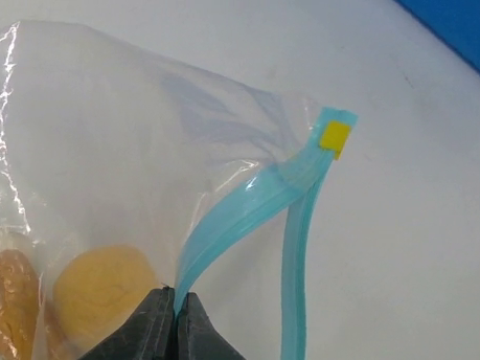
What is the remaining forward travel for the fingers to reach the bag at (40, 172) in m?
0.132 metres.

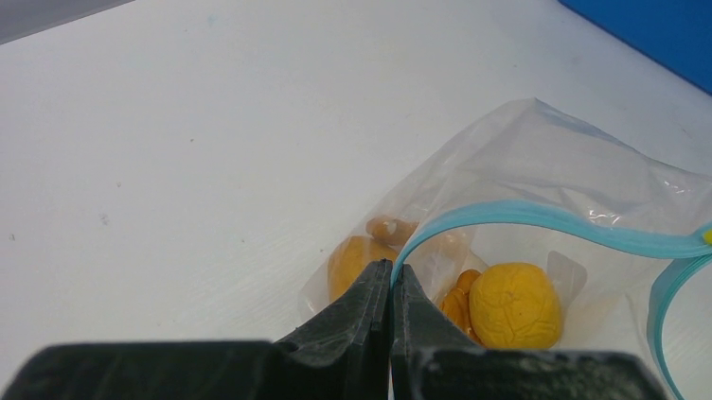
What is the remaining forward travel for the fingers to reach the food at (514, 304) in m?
0.042 metres.

